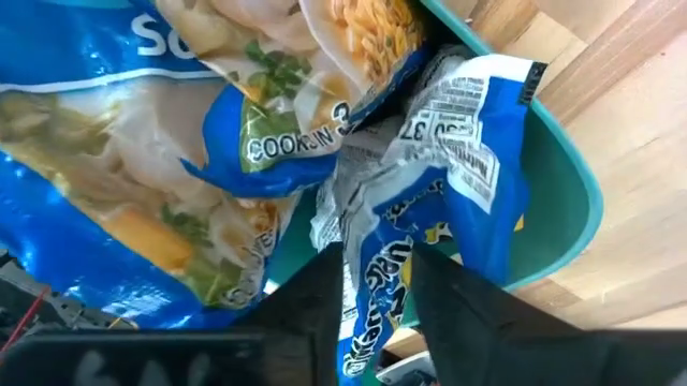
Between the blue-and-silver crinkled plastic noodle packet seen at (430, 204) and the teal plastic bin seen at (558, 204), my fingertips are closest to the blue-and-silver crinkled plastic noodle packet.
